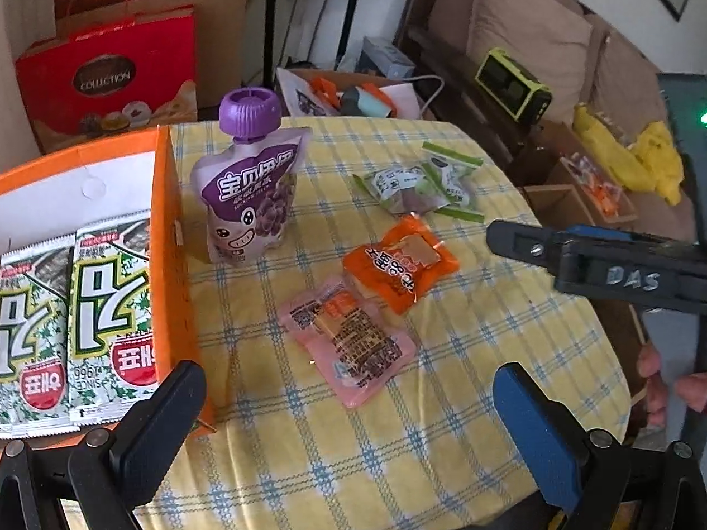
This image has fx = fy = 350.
Switching this landscape shot to portrait by rotating it 90 degrees to the left, is the orange packet near column 400, row 266 below or above the purple-capped pouch near column 249, row 196? Answer: above
Someone facing the camera is told to glance toward the orange box near column 168, row 252. With 12 o'clock straight ahead, should they glance nearer 3 o'clock or 9 o'clock? Answer: 3 o'clock
